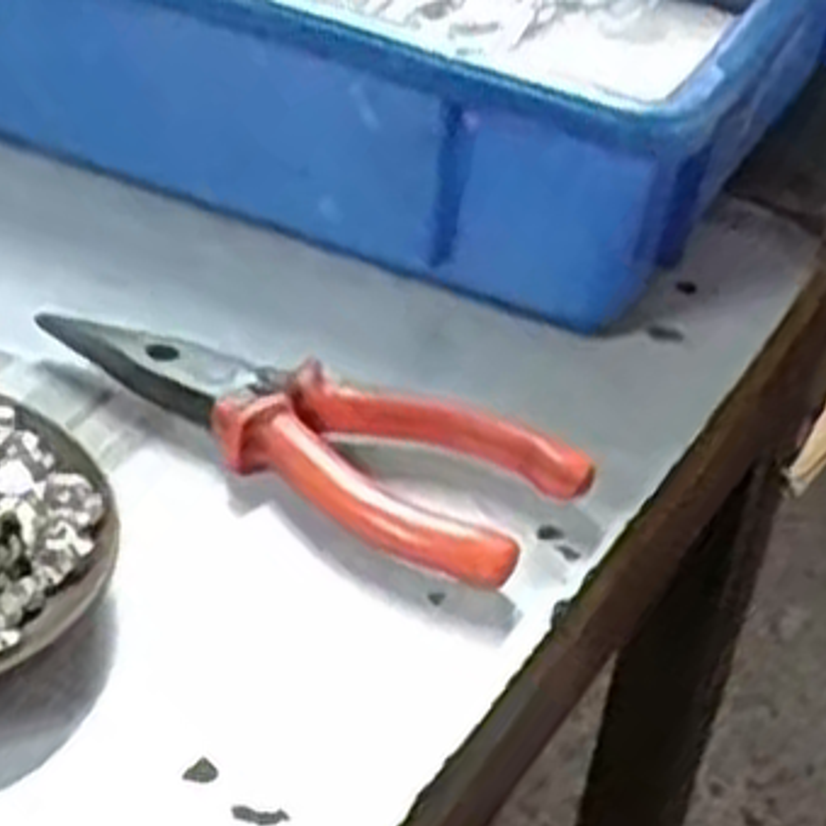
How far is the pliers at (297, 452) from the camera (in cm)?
42.6
